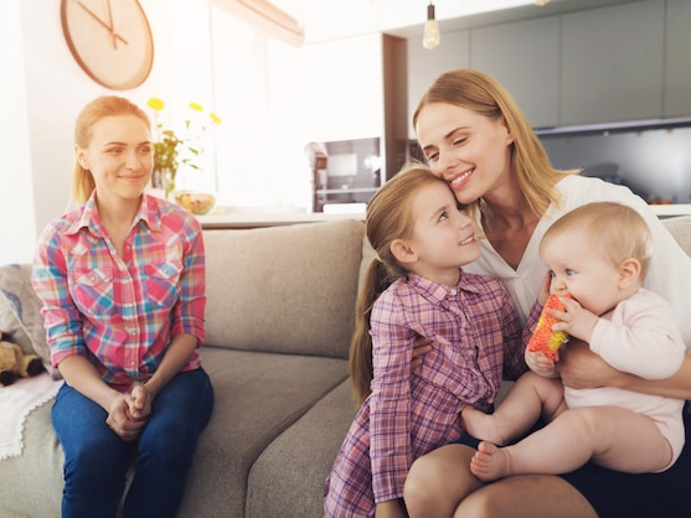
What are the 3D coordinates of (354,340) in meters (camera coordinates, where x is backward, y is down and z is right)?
(-1.19, 0.19, 0.02)

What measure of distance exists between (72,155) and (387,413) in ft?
7.60

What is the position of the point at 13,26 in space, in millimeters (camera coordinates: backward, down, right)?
(-2328, -1055, -1508)

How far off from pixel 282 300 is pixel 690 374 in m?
1.23

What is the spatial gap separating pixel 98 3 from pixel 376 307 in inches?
99.9

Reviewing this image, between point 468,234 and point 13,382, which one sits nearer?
point 468,234

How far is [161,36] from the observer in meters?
3.15

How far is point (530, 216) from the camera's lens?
120cm

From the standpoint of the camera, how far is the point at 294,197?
16.0ft

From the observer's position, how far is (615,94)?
3.94 metres

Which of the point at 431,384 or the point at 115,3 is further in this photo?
the point at 115,3

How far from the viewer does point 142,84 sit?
9.84 feet

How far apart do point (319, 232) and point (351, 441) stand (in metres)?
0.96

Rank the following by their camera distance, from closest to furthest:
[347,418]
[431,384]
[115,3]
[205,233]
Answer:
[431,384], [347,418], [205,233], [115,3]

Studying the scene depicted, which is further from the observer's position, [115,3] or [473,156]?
[115,3]

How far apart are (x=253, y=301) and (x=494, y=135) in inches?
42.4

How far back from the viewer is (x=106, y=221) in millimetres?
1405

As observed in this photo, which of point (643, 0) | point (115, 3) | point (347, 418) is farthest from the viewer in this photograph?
point (643, 0)

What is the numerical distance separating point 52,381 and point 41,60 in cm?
167

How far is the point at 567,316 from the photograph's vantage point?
87 cm

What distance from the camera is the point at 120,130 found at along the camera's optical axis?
1.32m

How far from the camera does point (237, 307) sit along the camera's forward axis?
6.22 ft

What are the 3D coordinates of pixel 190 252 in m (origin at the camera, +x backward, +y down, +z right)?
(-1.44, -0.02, -0.43)
